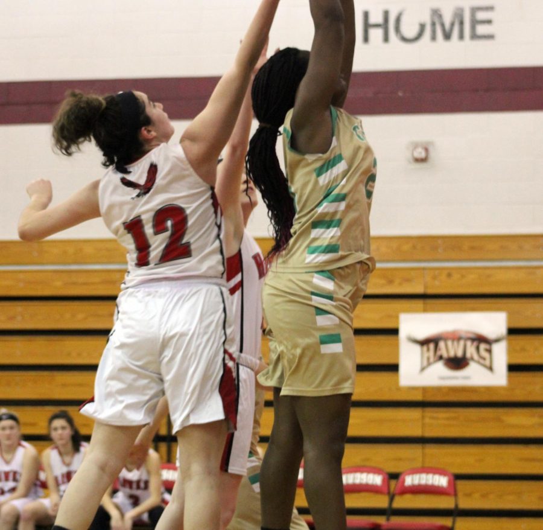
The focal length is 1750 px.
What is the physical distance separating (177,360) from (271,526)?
0.64 m

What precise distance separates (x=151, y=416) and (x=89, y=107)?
1.10 meters

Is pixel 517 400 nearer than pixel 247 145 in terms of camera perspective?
No

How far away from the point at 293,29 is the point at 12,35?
2.89m

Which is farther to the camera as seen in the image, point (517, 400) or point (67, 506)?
point (517, 400)

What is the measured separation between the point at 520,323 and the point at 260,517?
8.61 metres

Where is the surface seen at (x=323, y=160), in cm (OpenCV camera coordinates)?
(17, -35, 582)

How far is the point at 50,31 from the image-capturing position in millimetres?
16781

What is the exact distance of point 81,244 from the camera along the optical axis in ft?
55.0

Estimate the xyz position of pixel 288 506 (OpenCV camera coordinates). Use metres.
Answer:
(0.06, 0.81, 5.87)

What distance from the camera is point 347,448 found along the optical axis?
1578 centimetres

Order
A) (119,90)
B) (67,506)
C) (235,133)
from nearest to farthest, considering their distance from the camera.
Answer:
(67,506)
(235,133)
(119,90)

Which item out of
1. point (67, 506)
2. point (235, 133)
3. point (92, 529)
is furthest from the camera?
point (92, 529)

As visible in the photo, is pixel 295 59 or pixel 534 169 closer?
pixel 295 59

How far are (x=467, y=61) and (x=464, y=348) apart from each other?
260cm

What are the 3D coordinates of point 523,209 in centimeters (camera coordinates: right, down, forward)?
(224, -50, 1554)

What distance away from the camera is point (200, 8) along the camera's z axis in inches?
645

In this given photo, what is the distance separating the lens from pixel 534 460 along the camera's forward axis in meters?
15.4

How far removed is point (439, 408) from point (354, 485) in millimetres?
1765

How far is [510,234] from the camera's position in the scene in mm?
15586

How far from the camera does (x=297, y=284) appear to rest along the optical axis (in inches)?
229

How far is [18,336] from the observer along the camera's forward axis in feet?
55.2

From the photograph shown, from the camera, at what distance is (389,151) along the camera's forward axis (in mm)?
15891
